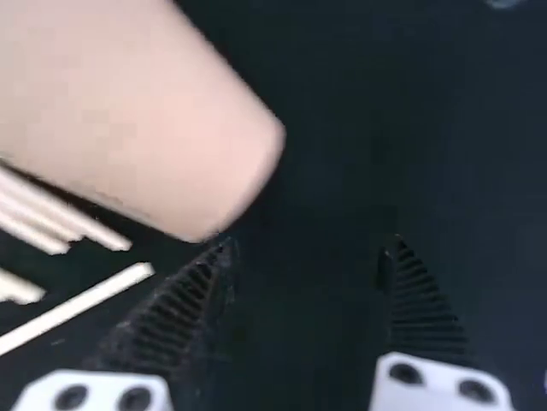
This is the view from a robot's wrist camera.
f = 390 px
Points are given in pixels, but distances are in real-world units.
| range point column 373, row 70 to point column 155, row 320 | 145 mm |
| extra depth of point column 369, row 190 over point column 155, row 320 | 93 mm |
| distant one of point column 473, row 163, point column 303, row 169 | Point column 473, row 163 |
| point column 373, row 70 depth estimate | 180 mm |
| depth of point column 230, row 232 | 170 mm |
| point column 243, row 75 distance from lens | 163 mm |
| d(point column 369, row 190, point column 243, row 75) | 80 mm |
